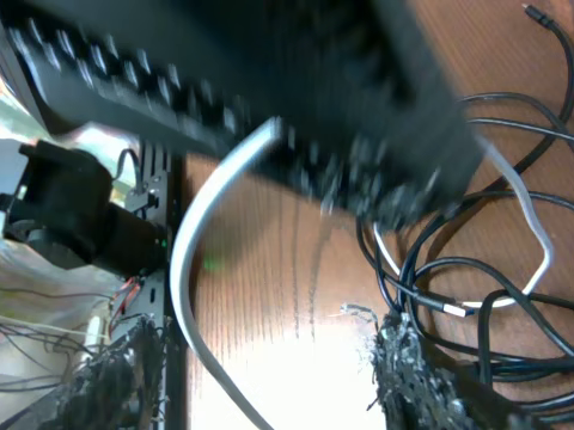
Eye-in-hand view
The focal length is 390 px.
shallower of point (202, 303) and point (432, 260):
Point (432, 260).
distance point (569, 172) to point (202, 303):
30.6 cm.
farther item, point (513, 278) vs point (469, 399):
Point (513, 278).
point (569, 172) camera distance:
26.4 cm.
which farther point (553, 321) vs point (96, 80):
Point (553, 321).
direct distance point (469, 399)–point (513, 278):
21.9 cm.
range point (96, 80) to point (553, 321):
26.5 cm.
